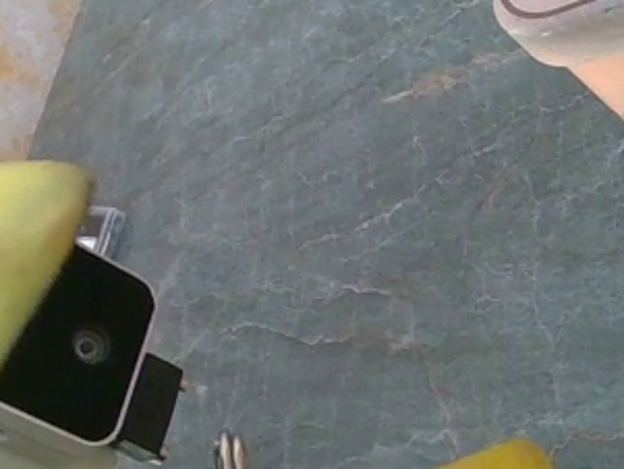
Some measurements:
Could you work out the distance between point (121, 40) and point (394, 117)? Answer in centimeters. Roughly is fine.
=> 28
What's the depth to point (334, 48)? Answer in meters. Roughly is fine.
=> 0.37
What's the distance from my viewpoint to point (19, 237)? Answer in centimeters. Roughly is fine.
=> 7
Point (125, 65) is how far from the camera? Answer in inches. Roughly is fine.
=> 21
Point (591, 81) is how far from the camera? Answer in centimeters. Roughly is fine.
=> 19
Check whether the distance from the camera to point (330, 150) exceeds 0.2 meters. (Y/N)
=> Y
